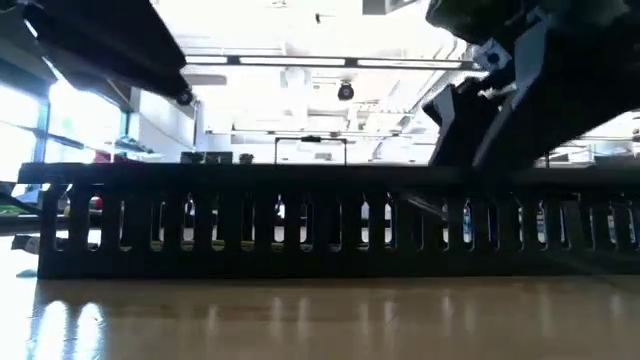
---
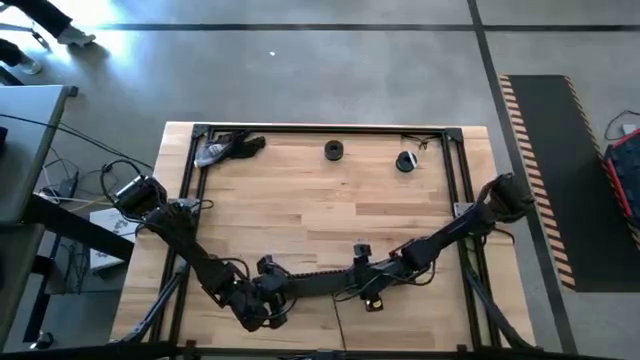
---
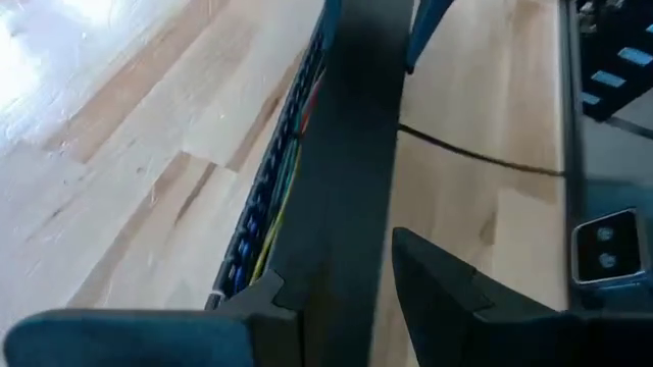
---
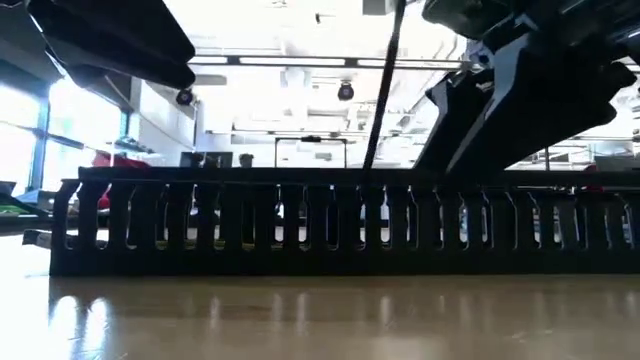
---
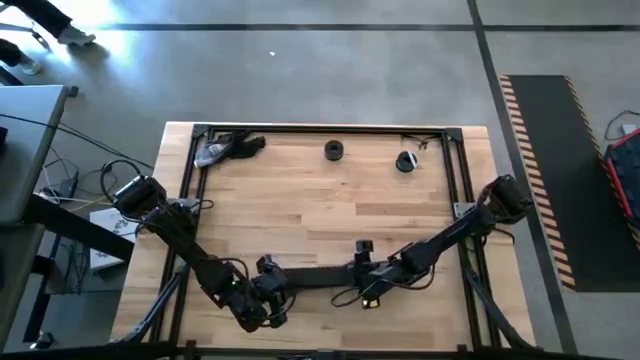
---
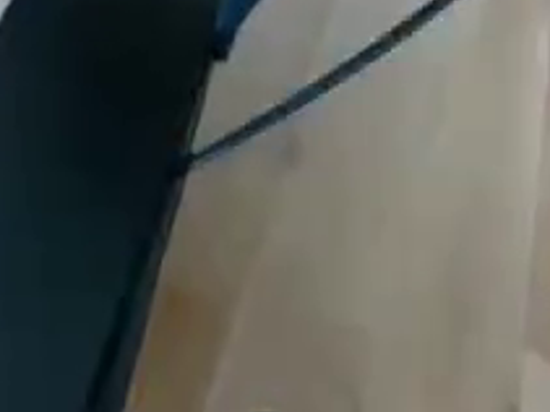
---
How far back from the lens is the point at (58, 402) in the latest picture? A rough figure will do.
Depth: 15 centimeters.

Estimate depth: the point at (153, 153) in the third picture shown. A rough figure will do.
Close to 21 centimeters.

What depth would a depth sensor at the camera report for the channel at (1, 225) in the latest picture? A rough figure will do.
That's 17 centimeters.

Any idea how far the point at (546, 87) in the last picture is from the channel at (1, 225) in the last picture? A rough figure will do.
Roughly 25 centimeters in a straight line.

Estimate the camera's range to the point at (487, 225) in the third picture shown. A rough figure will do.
23 centimeters.

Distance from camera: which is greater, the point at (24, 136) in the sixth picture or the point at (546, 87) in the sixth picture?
I think the point at (546, 87) in the sixth picture.

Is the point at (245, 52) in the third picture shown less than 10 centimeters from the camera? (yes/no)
No

